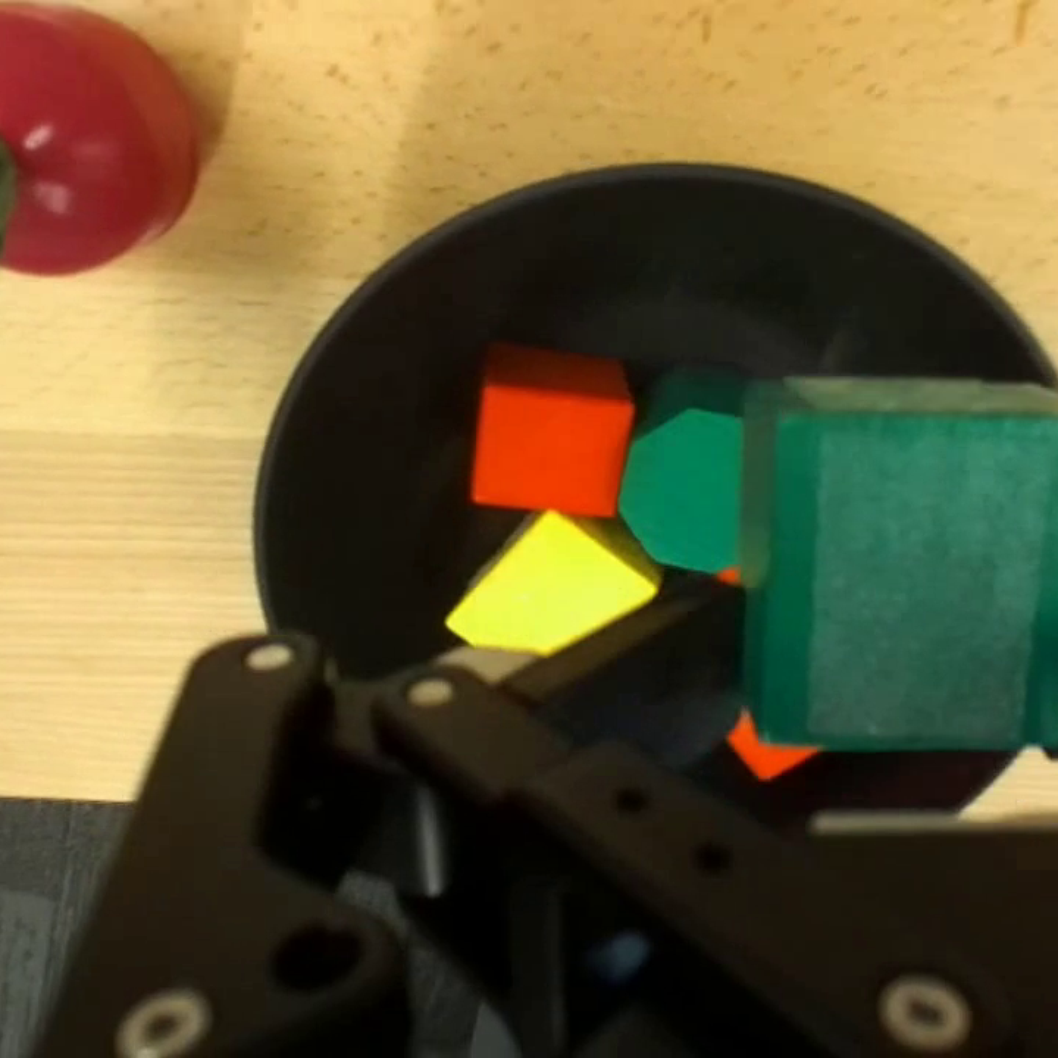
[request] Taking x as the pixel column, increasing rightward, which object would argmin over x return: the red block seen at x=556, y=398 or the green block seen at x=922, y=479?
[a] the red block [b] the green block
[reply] [a]
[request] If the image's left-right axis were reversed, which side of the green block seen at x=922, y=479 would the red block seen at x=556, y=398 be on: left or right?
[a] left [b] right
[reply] [b]
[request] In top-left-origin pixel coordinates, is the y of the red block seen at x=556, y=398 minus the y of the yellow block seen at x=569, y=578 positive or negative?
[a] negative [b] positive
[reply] [a]
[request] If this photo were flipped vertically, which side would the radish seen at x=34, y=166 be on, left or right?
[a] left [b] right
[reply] [a]
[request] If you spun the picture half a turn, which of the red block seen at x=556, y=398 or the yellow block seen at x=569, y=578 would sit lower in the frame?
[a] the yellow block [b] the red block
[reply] [b]
